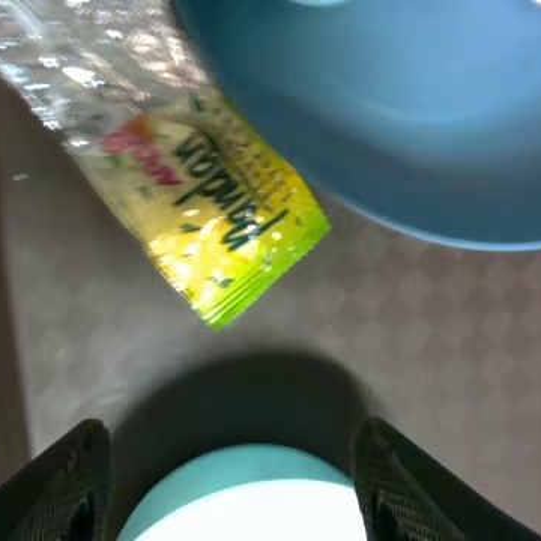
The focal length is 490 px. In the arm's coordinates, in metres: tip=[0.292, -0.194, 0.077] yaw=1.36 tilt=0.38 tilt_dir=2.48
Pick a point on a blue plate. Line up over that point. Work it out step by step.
Blue plate: at (492, 119)
Going straight down, the gripper lands at: (186, 339)
Error right in the image ≈ 0.111 m
Error up in the image ≈ 0.080 m
Image right, in the arm's axes = (cos(yaw), sin(yaw)) = (cos(1.36), sin(1.36)) = (0.209, 0.978)
Image up, in the arm's axes = (-sin(yaw), cos(yaw)) = (-0.978, 0.209)
Move = error right × image right + error up × image up = 0.111 × (0.209, 0.978) + 0.080 × (-0.978, 0.209) = (-0.055, 0.125) m
Target = tip + move = (0.292, -0.194) + (-0.055, 0.125) = (0.237, -0.069) m
Distance to move = √((-0.055)² + 0.125²) = 0.137 m
Lined up already (within 0.02 m)? 0.137 ≥ 0.02, so no
